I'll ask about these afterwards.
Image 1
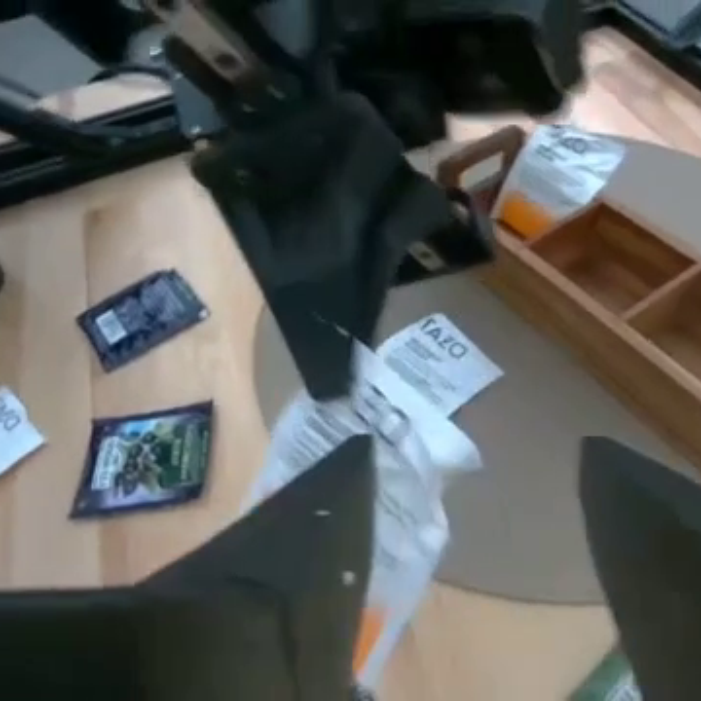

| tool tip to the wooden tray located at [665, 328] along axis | 25 centimetres |
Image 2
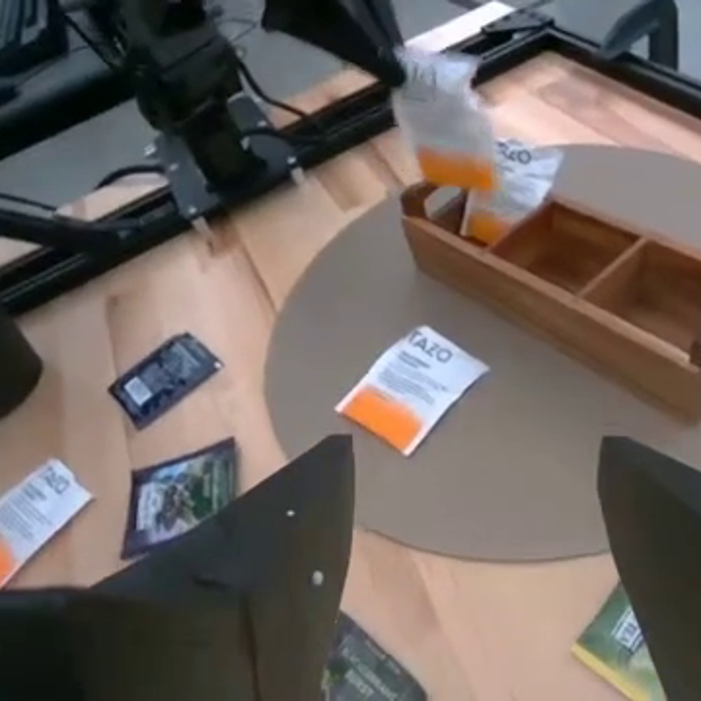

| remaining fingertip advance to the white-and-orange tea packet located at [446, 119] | 25 centimetres |
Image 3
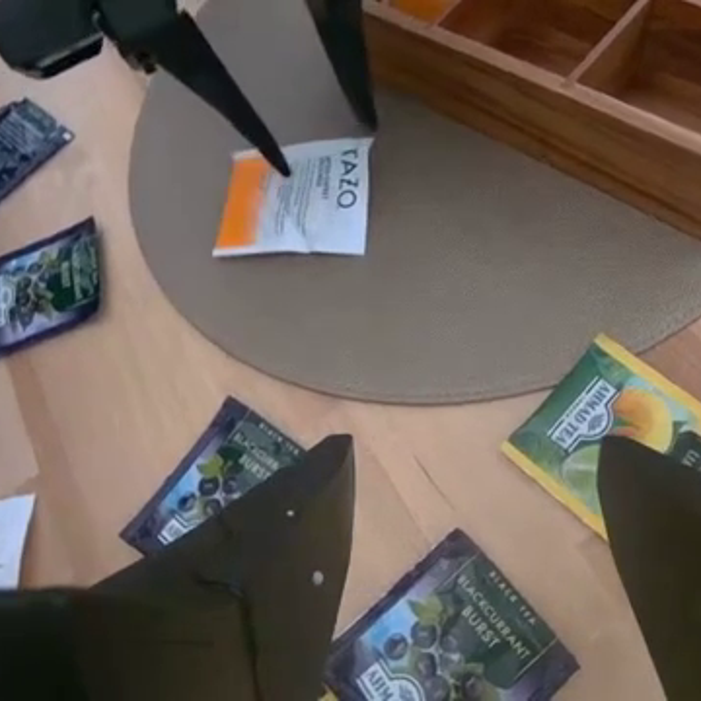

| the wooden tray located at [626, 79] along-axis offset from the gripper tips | 24 centimetres |
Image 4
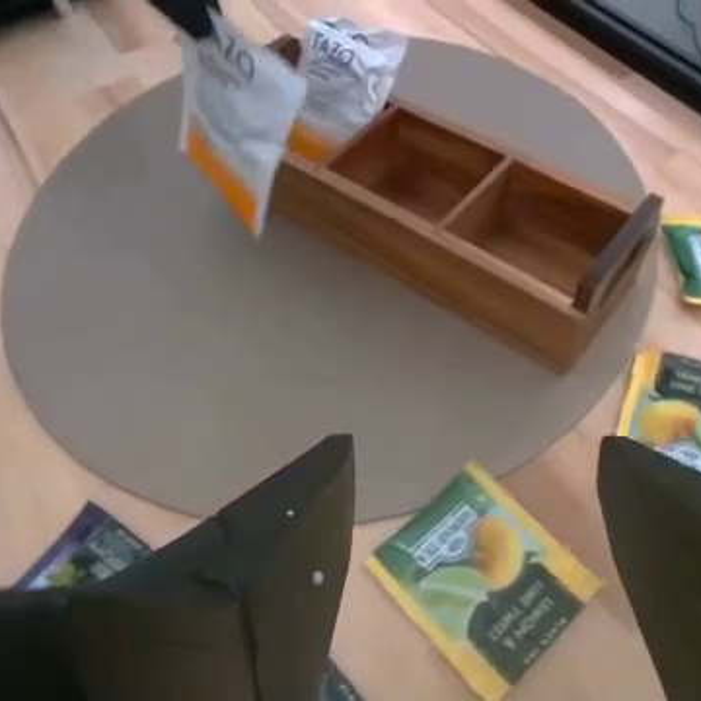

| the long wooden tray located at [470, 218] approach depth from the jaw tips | 23 centimetres |
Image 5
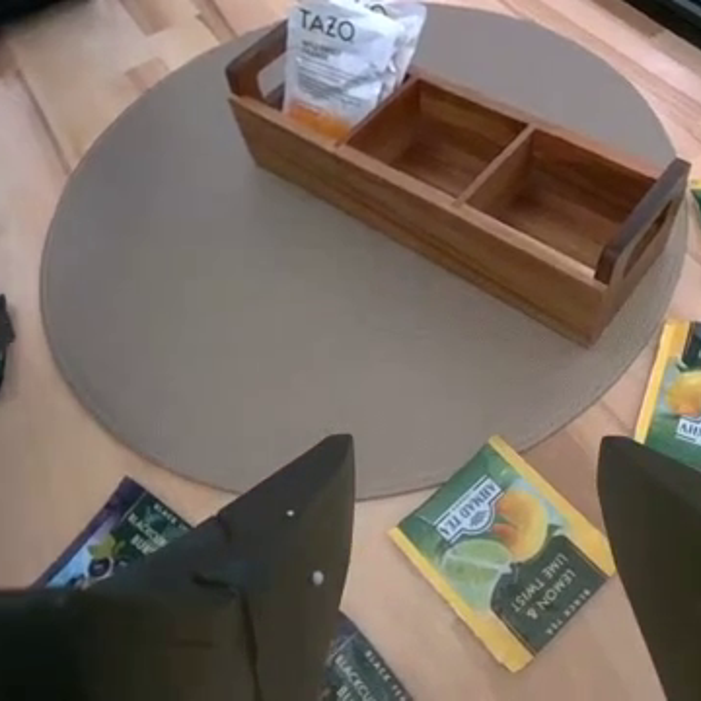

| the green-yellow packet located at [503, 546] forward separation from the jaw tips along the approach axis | 12 centimetres |
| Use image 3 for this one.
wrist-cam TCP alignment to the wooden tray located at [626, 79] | right 9 centimetres, up 7 centimetres |
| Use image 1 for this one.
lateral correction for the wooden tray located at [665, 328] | right |
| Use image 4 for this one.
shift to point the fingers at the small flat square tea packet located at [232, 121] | left 9 centimetres, up 5 centimetres |
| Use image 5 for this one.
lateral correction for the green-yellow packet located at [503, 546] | right |
